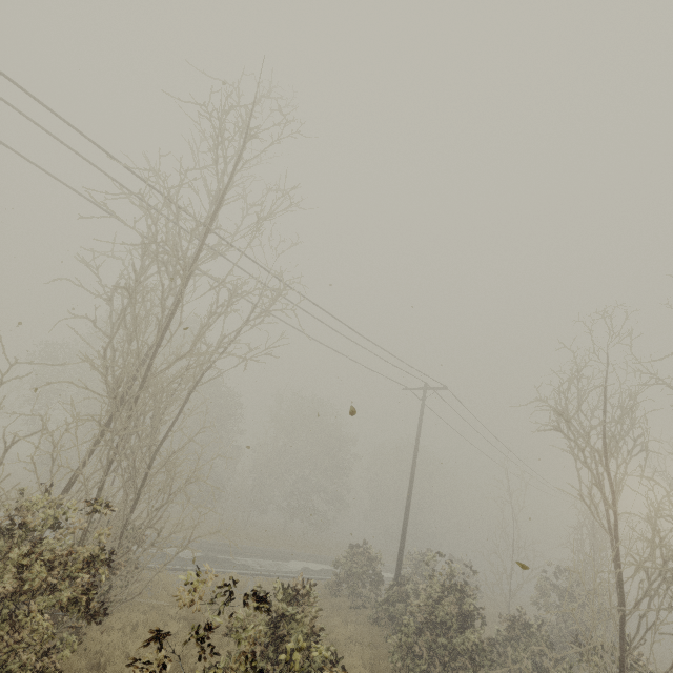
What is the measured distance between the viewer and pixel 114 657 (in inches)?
323

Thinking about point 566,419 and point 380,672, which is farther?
point 380,672

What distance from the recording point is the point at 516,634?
12602 mm

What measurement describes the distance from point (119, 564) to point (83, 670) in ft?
6.85

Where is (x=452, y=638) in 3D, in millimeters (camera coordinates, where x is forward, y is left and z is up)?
(10992, -3796, -9876)

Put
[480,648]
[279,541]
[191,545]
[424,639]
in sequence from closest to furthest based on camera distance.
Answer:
[480,648]
[424,639]
[191,545]
[279,541]

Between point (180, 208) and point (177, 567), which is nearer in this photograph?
point (180, 208)

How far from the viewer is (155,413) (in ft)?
33.3

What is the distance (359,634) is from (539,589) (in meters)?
10.8

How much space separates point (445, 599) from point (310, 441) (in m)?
32.3

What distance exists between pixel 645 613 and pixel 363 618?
1215 cm

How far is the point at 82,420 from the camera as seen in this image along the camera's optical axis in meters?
6.93

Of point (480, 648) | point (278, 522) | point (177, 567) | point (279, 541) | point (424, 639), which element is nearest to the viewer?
point (480, 648)

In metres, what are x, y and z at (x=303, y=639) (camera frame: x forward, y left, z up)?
(7.52, 0.74, -6.78)

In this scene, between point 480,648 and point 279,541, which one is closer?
point 480,648

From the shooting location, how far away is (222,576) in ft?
54.9

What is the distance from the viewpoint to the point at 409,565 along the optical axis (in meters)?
21.9

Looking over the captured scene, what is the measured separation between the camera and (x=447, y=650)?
11.0 metres

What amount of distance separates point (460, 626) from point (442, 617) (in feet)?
3.44

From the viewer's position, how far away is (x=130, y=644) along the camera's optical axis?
8.38m
